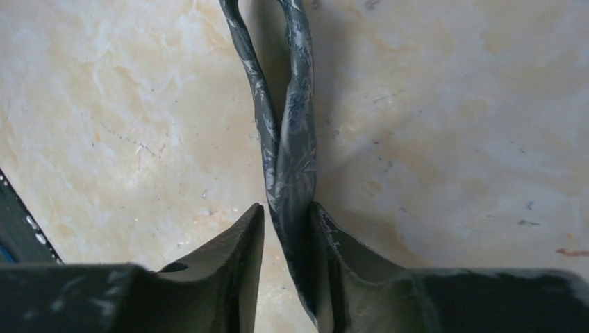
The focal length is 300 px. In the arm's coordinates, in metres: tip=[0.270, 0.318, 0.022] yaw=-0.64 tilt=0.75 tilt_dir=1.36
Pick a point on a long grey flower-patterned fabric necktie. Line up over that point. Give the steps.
Long grey flower-patterned fabric necktie: at (287, 138)
Spot straight below the gripper: (293, 204)
Error right in the picture: about 0.010 m
Error up in the picture: about 0.039 m
Picture right, in the arm's axes = (cos(yaw), sin(yaw)) = (cos(-0.64), sin(-0.64)) = (0.802, -0.597)
Picture up, in the arm's axes = (-sin(yaw), cos(yaw)) = (0.597, 0.802)
Move = error right * picture right + error up * picture up = 0.010 * (0.802, -0.597) + 0.039 * (0.597, 0.802) = (0.031, 0.025) m
Target = tip + move = (0.270, 0.318) + (0.031, 0.025) = (0.301, 0.343) m
Length of the move = sqrt(0.031^2 + 0.025^2) = 0.040 m
Lined up already (within 0.02 m)? 0.040 >= 0.02, so no
